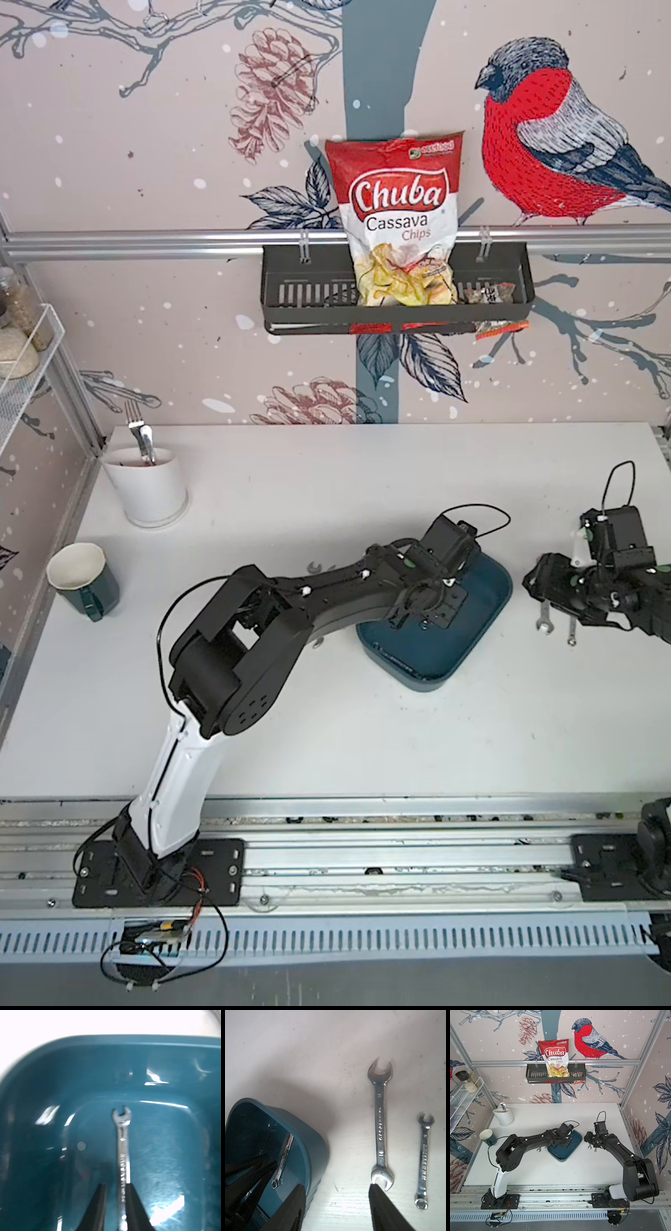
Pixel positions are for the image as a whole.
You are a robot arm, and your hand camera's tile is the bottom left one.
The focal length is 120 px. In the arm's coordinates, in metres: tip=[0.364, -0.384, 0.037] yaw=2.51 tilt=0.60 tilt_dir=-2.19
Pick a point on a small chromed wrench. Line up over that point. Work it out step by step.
Small chromed wrench: at (122, 1143)
Where the gripper would land: (117, 1180)
Offset right in the picture ~ 0.006 m
Offset up in the picture ~ 0.031 m
Picture right, in the arm's axes = (cos(yaw), sin(yaw)) = (cos(2.51), sin(2.51)) = (-0.807, 0.590)
Picture up, in the arm's axes = (-sin(yaw), cos(yaw)) = (-0.590, -0.807)
Move = offset right * picture right + offset up * picture up = 0.006 * (-0.807, 0.590) + 0.031 * (-0.590, -0.807) = (-0.023, -0.021) m
Target = tip + move = (0.364, -0.384) + (-0.023, -0.021) = (0.341, -0.405) m
Distance to move = sqrt((-0.023)**2 + (-0.021)**2) = 0.031 m
Lined up before moving (within 0.02 m)? 0.031 >= 0.02, so no
